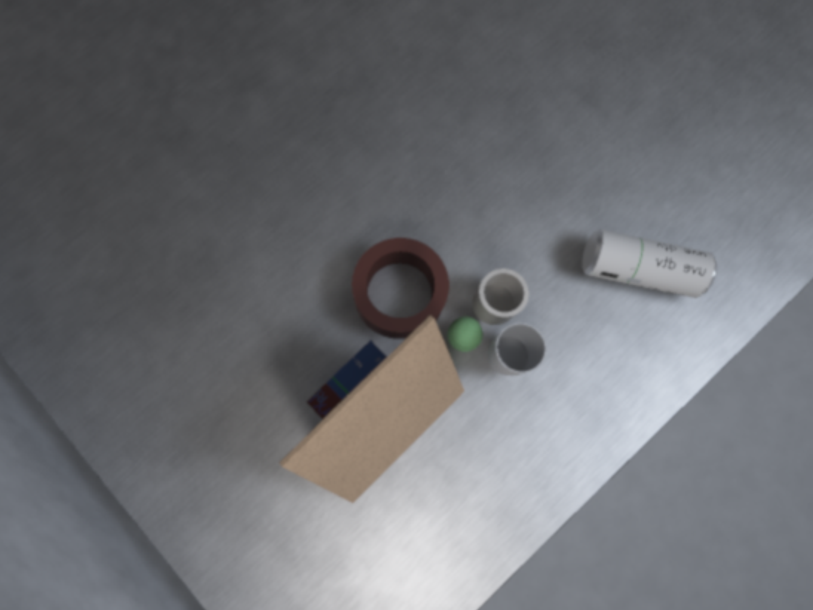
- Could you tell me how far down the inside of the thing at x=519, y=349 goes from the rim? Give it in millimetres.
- roughly 59 mm
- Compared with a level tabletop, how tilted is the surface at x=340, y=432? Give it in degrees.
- roughly 67 degrees
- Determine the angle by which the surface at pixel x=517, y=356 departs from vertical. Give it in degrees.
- roughly 90 degrees
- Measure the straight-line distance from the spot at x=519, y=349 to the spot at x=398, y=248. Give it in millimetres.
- roughly 182 mm
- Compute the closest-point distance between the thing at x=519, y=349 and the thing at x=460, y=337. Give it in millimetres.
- roughly 11 mm
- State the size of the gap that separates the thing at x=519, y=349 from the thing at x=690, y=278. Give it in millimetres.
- roughly 104 mm
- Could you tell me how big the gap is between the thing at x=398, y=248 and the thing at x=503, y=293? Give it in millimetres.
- roughly 33 mm
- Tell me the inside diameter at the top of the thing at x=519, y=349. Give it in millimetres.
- roughly 50 mm
